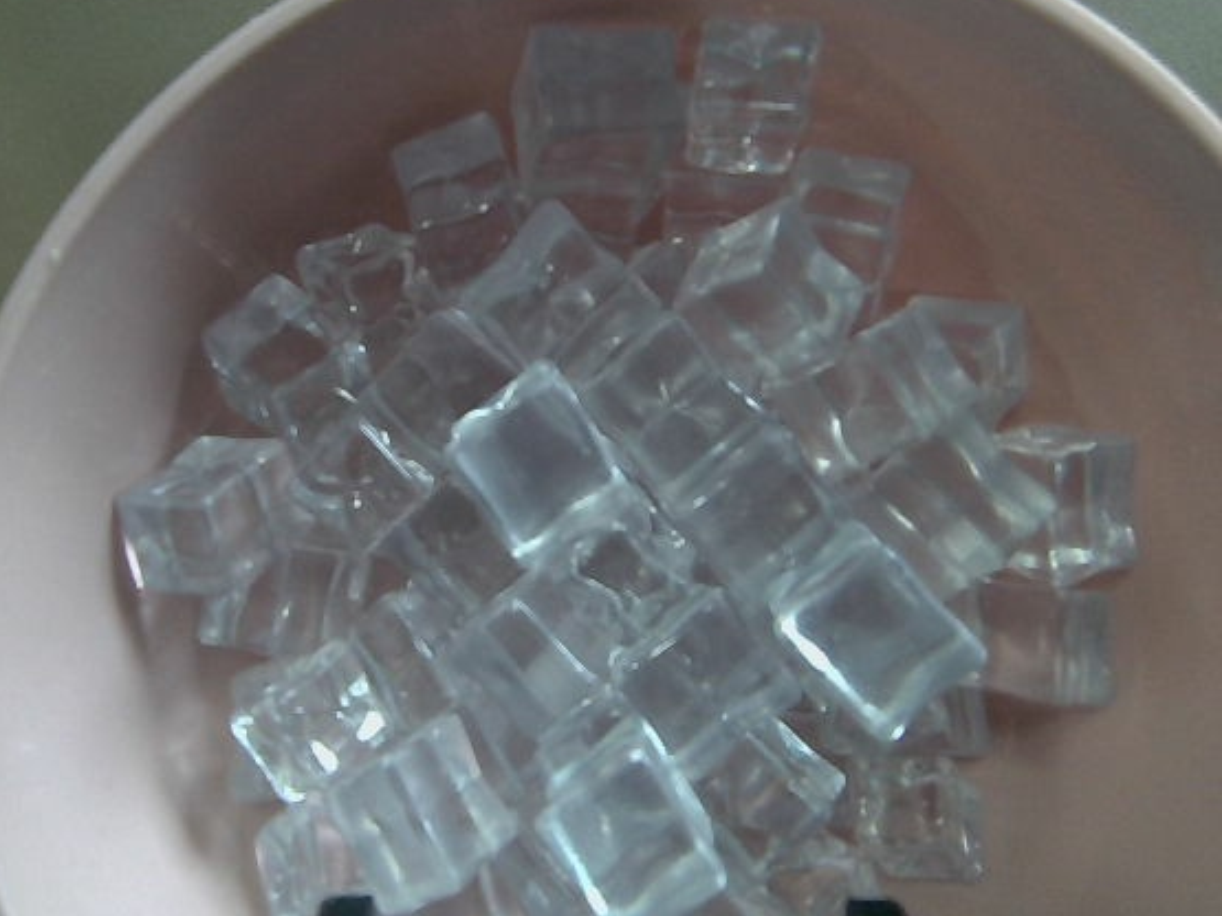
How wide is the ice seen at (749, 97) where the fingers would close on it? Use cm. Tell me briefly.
From the image, the width of the ice seen at (749, 97) is estimated at 1.9cm.
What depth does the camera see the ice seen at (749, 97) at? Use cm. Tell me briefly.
In this image, the depth of the ice seen at (749, 97) is roughly 16.4cm.
